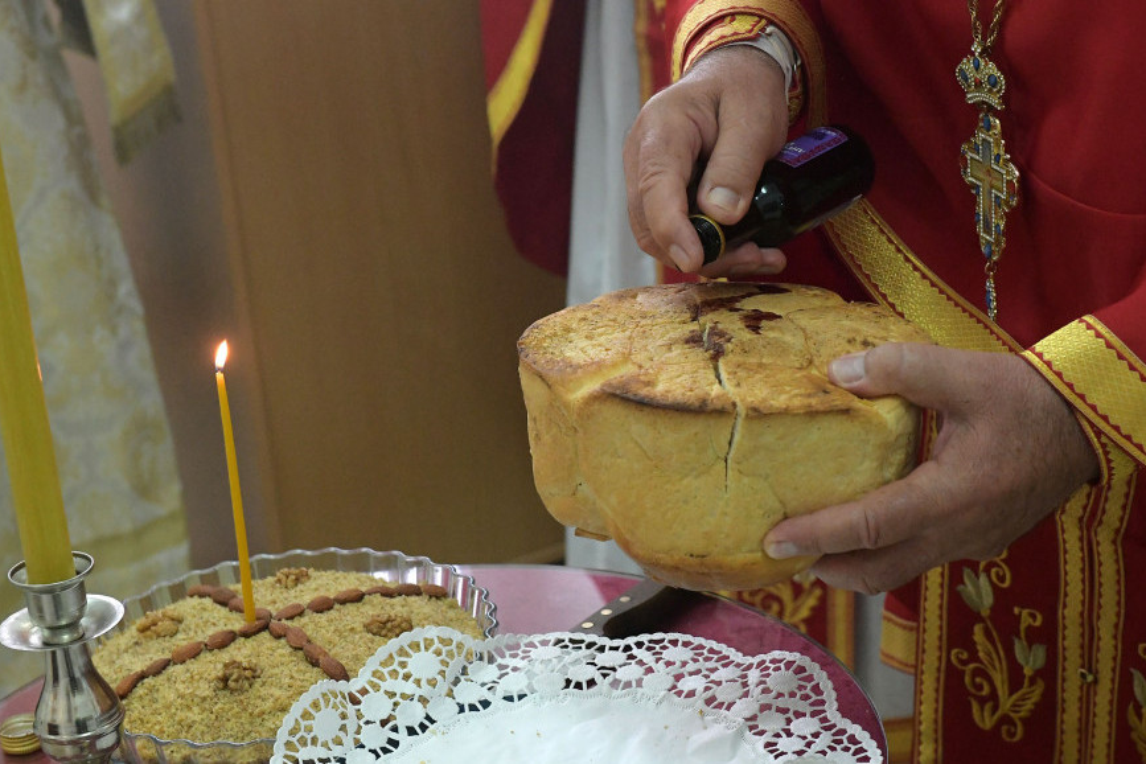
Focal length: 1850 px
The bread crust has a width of 20.1 centimetres.
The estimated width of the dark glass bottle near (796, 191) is 4.8 centimetres.
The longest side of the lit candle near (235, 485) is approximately 16.0 centimetres.
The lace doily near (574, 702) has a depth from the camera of 100.6 centimetres.
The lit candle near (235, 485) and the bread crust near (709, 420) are 30.3 centimetres apart.
